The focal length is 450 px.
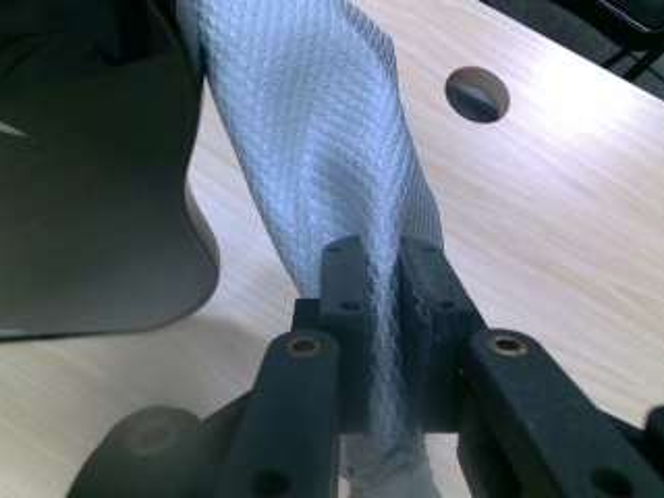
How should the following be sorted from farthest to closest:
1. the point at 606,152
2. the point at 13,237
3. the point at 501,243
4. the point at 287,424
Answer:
1. the point at 606,152
2. the point at 501,243
3. the point at 13,237
4. the point at 287,424

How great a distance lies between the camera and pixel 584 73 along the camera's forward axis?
0.347m

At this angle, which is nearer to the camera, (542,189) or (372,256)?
(372,256)

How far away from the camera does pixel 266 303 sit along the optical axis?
261 mm

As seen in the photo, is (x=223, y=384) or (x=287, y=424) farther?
(x=223, y=384)

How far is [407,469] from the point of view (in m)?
0.089

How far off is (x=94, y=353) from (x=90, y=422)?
35 millimetres

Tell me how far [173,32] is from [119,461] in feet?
0.293

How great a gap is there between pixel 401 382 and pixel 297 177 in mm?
52

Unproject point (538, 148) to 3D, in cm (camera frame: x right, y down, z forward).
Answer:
(14.8, -7.2, 31.9)

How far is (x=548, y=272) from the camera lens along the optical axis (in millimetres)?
290

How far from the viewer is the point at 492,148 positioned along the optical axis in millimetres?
314

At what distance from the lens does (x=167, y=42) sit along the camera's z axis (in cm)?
10.2

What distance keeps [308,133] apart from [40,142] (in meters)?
0.074

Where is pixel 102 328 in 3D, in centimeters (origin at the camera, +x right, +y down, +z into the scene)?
(-12.1, 4.2, 23.8)

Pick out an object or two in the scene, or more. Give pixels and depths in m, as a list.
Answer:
- pale blue cloth (314,125): 0.107 m

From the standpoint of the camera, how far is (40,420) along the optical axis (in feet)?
0.752

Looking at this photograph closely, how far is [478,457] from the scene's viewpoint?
0.068 meters
